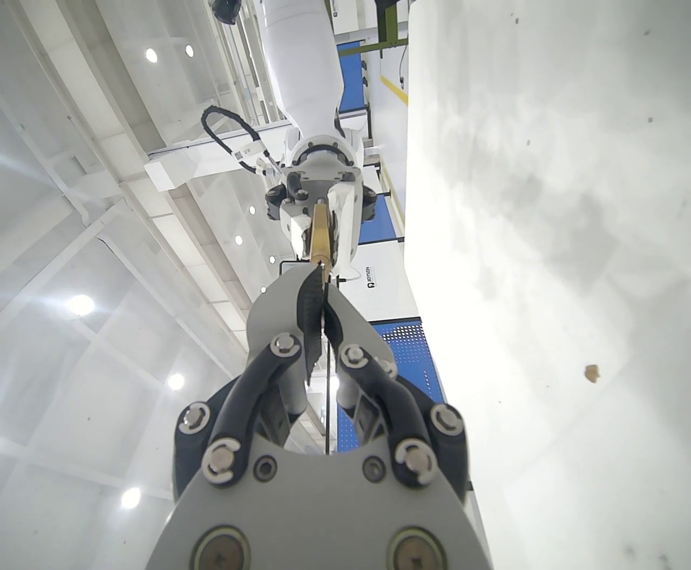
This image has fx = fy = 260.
Question: Does the camera see the spot at (327, 130) from a shorter distance than the spot at (382, 64)?
A: No
B: Yes
Answer: B: Yes

Question: Need depth of the spot at (588, 135) from the camera.
A: 14.0 cm
B: 7.9 cm
Answer: A: 14.0 cm

Question: Tell me if the spot at (475, 176) is beyond 20 cm from the camera.
A: No
B: Yes
Answer: B: Yes

Question: Is the spot at (54, 289) farther from the camera than the spot at (563, 53)?
A: Yes
B: No
Answer: A: Yes

